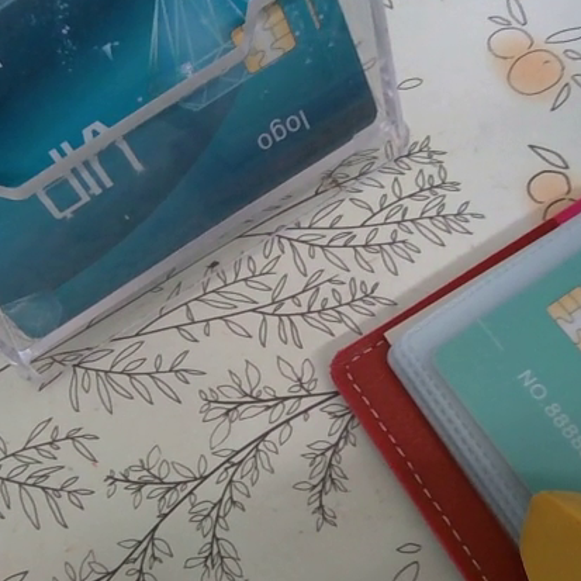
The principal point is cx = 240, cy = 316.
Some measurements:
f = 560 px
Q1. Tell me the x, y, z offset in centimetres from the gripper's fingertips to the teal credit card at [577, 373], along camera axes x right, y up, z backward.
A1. (6.0, 2.4, -0.8)

